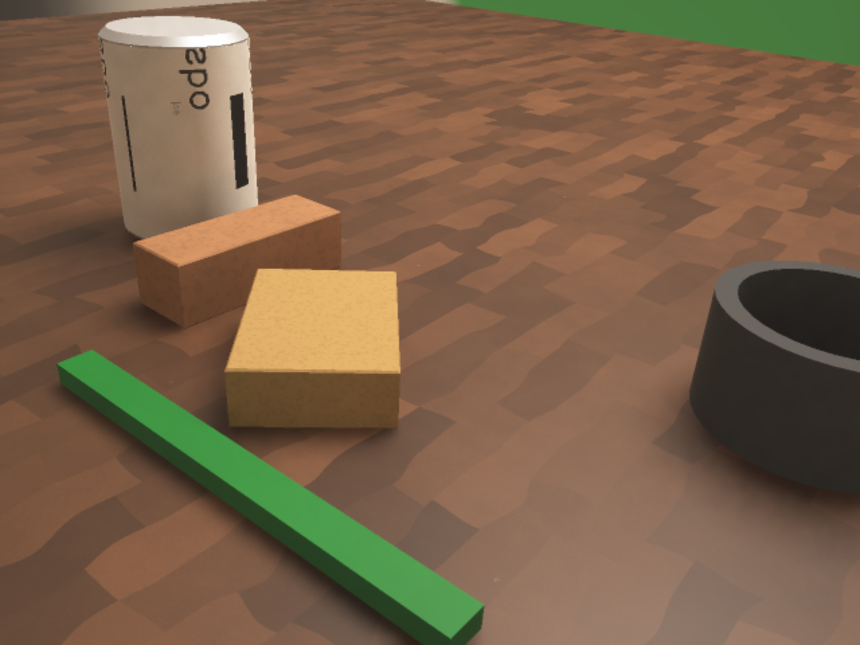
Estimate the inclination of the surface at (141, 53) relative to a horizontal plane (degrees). About 89 deg.
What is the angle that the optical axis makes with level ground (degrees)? About 28 deg.
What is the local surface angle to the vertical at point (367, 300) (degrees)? About 90 deg.
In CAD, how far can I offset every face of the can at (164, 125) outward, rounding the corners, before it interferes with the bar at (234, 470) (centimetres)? About 12 cm.
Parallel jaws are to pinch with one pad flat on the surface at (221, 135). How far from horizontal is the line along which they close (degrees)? About 0 deg.
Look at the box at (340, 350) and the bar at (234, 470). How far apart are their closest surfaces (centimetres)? About 1 cm.
